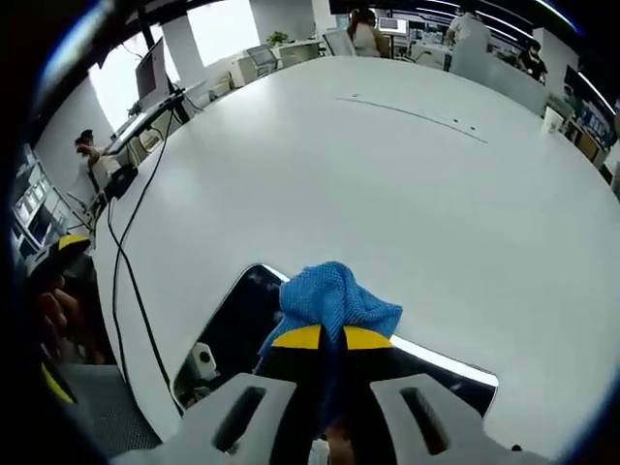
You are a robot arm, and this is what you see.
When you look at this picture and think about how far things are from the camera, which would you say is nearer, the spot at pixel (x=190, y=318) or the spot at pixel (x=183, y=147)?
The spot at pixel (x=190, y=318).

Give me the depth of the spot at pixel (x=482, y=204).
About 16.9 centimetres.

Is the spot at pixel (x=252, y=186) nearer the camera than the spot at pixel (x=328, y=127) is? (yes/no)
Yes.

